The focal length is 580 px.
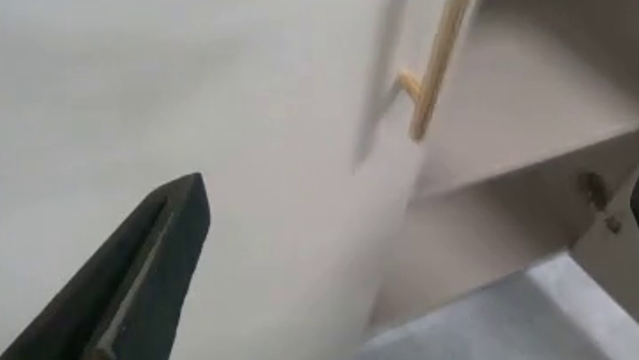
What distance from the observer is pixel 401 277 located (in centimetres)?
79.8

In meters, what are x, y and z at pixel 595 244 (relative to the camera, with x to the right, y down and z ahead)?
(0.409, 0.096, 0.814)

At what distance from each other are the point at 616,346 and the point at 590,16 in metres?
0.52

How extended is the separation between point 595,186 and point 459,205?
20.3cm

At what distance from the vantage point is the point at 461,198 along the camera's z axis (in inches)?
34.94

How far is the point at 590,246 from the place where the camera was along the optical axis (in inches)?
32.35

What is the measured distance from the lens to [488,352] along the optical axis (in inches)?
33.16

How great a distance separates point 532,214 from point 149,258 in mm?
868

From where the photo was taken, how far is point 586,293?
3.045 feet

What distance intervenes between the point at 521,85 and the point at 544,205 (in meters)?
0.30

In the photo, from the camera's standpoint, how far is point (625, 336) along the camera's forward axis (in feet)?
2.91

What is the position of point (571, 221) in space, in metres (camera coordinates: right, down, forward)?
(0.382, 0.063, 0.841)

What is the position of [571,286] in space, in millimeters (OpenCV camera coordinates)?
(427, 182, 933)

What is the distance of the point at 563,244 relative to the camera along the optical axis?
859 mm

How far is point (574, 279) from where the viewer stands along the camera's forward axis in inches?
37.08

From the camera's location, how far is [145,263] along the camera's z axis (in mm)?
104
